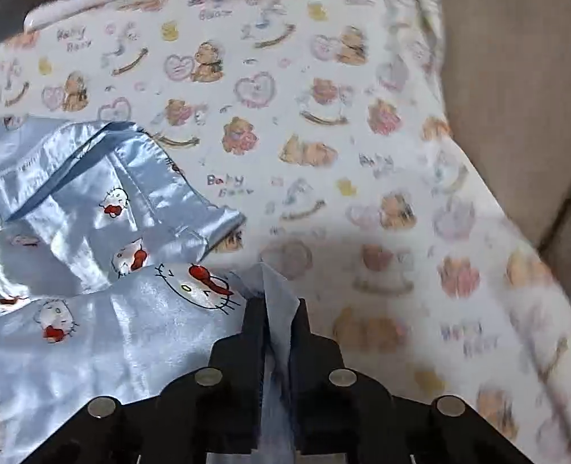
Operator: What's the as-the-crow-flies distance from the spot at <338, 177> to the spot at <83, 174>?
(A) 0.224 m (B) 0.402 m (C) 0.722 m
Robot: A
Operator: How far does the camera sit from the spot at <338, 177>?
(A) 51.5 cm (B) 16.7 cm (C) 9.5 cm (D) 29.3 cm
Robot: D
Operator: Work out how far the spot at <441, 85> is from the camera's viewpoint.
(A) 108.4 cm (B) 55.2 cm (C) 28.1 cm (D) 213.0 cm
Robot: C
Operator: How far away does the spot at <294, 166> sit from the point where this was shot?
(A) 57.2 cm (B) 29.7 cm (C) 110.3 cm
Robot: B
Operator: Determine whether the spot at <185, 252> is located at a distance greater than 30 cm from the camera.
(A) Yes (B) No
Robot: B
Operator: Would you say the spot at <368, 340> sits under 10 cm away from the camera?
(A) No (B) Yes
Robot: A
